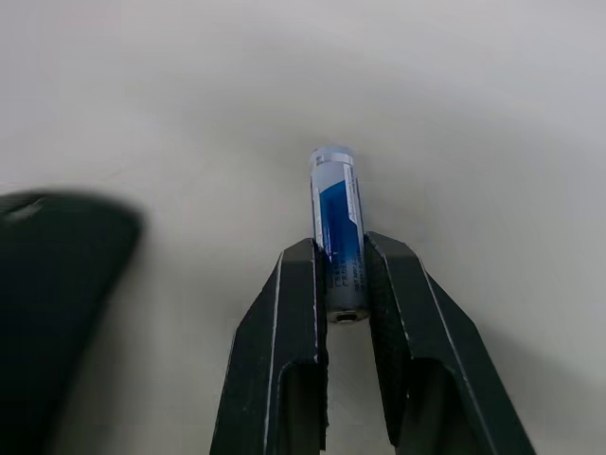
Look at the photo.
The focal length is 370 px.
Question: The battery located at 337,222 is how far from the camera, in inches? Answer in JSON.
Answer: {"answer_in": 3.7}

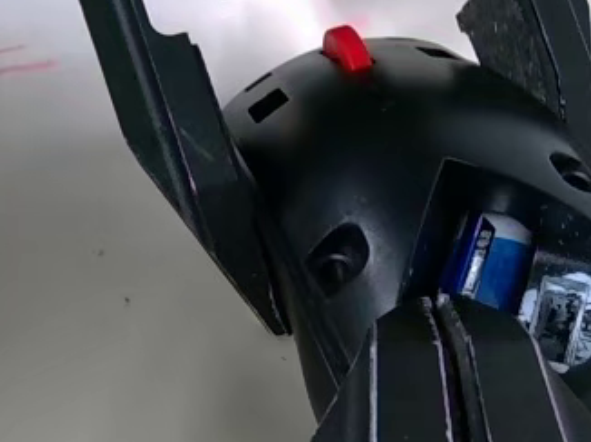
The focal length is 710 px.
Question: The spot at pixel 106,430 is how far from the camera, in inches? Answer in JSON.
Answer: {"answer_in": 4.4}

